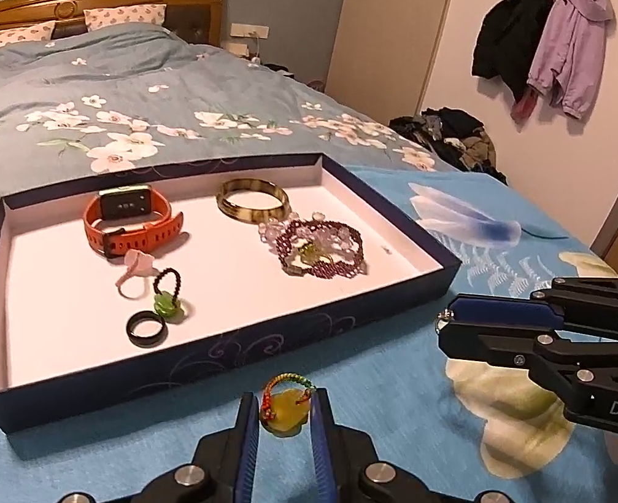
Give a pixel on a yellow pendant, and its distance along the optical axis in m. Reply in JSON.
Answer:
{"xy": [288, 413], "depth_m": 0.116}

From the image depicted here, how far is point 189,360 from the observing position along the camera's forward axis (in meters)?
0.158

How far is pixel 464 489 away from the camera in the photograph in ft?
0.484

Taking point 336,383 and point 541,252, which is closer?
point 336,383

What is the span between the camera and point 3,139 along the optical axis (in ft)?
1.462

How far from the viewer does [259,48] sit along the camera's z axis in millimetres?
2235

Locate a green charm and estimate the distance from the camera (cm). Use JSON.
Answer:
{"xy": [166, 303], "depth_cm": 19.7}

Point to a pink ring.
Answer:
(134,268)

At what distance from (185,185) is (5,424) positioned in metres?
0.233

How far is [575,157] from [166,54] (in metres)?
1.825

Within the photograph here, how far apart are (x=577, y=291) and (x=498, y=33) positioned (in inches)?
66.61

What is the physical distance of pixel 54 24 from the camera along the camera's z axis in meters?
1.360

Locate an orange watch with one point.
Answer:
[131,220]

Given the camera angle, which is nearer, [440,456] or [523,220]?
[440,456]

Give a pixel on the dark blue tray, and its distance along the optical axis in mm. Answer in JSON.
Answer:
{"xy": [180, 367], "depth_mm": 157}

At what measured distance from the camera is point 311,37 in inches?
92.62

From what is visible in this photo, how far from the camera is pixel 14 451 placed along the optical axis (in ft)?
0.366

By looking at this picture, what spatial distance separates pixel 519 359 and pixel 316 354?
108 mm

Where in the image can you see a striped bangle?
(252, 200)

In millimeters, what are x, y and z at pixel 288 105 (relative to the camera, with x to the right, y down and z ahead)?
(-52, -419, 1024)

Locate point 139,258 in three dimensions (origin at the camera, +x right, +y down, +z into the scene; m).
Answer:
(-0.105, 0.002, 0.220)

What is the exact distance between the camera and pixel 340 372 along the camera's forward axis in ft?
0.638

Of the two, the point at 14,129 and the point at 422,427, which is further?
the point at 14,129
